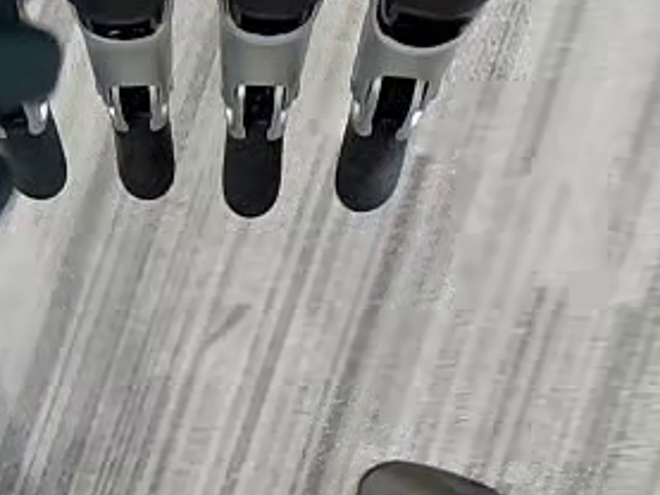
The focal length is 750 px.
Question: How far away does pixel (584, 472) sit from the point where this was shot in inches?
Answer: 23.6 inches

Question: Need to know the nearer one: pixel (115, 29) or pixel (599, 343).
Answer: pixel (115, 29)

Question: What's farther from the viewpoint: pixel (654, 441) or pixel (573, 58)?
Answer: pixel (573, 58)

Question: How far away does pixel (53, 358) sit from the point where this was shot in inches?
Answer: 26.3 inches

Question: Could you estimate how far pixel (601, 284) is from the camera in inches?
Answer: 25.4 inches

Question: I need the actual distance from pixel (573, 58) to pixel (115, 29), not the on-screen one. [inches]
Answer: 24.9 inches

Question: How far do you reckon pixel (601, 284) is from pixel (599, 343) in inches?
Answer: 1.9 inches

